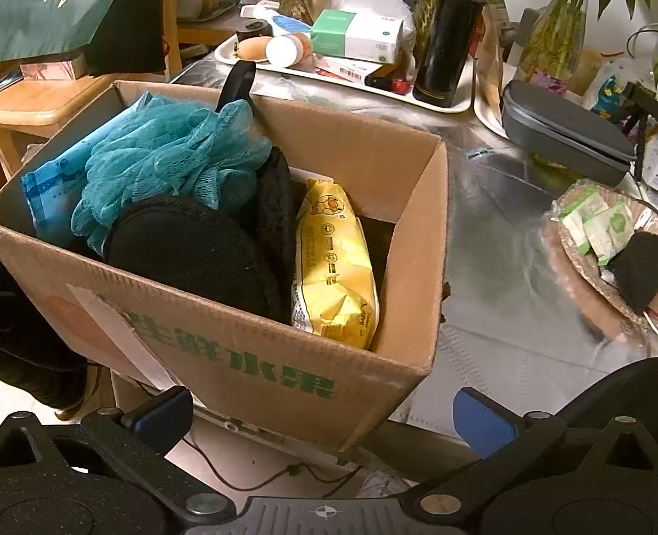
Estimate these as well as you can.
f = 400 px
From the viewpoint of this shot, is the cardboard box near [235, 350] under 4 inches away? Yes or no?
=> no
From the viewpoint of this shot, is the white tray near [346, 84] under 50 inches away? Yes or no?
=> yes
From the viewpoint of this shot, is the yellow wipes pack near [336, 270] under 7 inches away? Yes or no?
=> no
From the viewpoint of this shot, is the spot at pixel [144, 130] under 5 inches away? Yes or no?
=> no
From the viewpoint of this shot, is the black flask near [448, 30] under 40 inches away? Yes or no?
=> yes
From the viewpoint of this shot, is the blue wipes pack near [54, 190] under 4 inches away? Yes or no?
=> no
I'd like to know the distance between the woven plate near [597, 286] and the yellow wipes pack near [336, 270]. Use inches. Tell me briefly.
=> Around 13.2 inches, point to point.
